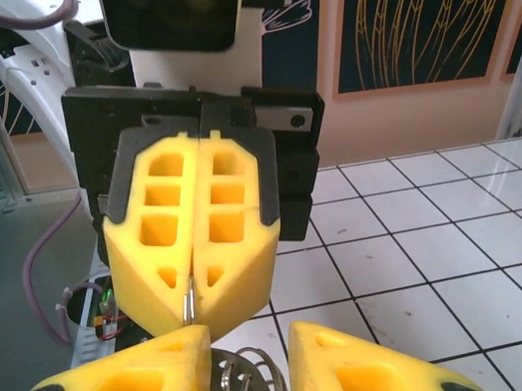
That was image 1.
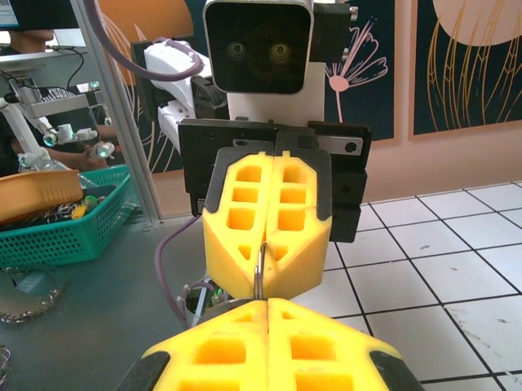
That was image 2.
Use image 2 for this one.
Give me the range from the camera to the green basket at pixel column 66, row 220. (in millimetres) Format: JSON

{"result_mm": 612}

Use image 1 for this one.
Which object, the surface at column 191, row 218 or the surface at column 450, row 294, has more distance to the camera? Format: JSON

{"result": "surface at column 450, row 294"}

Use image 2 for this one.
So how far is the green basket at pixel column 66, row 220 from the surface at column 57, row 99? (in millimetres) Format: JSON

{"result_mm": 286}

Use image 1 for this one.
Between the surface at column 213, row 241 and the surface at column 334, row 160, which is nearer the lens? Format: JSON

{"result": "surface at column 213, row 241"}

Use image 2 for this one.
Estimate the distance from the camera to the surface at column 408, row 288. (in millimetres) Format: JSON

{"result_mm": 444}

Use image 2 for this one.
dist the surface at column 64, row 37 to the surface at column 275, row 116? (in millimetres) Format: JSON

{"result_mm": 770}

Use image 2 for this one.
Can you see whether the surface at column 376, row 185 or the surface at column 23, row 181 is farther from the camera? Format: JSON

{"result": "surface at column 376, row 185"}

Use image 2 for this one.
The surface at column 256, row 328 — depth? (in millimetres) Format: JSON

{"result_mm": 73}

